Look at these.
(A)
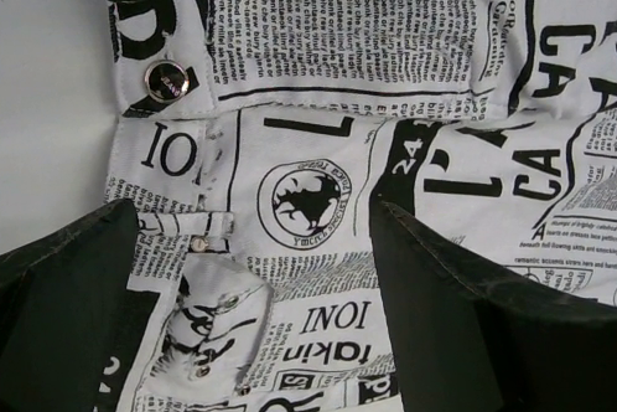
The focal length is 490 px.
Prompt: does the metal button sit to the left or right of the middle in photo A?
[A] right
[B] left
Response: [B] left

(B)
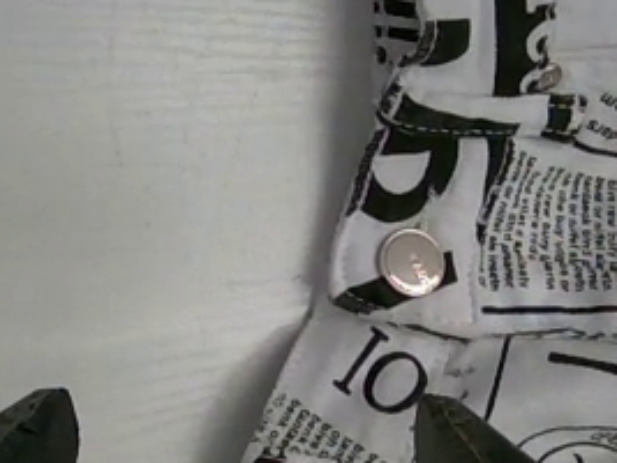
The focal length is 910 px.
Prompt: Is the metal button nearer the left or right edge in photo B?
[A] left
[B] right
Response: [B] right

